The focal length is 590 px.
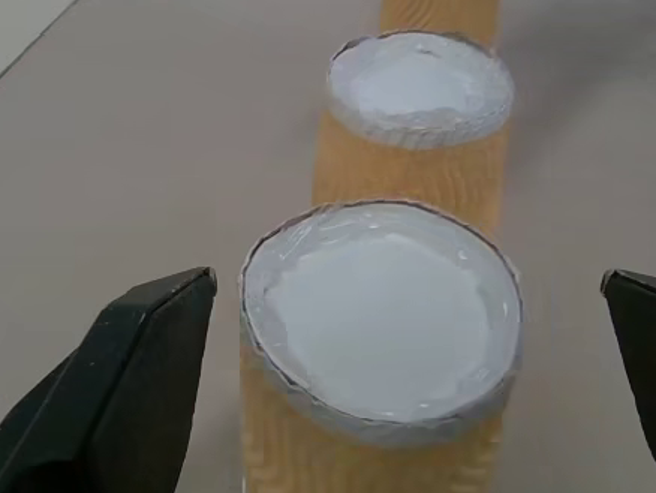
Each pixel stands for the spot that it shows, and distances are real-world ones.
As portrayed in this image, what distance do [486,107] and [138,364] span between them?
109mm

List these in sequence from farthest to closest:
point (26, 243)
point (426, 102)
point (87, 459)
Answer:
point (26, 243) > point (426, 102) > point (87, 459)

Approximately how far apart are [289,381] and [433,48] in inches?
4.30

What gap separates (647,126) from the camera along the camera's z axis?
28.6 cm

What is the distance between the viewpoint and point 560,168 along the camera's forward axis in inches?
10.28

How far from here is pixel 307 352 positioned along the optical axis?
93 millimetres

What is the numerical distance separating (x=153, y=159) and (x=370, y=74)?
0.463 ft

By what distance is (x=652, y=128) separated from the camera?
28.5cm

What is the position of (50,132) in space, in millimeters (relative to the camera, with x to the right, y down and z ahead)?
(-128, -52, 278)

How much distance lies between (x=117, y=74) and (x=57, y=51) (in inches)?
1.76

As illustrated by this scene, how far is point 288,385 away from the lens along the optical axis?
8.9cm

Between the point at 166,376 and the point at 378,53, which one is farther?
the point at 378,53

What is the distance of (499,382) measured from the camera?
3.59 inches

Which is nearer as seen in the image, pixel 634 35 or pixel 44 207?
pixel 44 207

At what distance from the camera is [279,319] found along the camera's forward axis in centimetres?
9.7

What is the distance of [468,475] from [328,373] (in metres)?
0.036

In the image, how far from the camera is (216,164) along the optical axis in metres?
0.261

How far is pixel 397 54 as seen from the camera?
16.0cm

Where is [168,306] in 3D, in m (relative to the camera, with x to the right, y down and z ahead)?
(-0.022, 0.008, 0.084)

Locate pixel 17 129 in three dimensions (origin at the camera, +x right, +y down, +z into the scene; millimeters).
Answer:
(-143, -54, 279)

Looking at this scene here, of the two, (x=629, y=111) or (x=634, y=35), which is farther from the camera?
(x=634, y=35)

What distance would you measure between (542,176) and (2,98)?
0.262m

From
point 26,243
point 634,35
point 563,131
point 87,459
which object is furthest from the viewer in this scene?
point 634,35
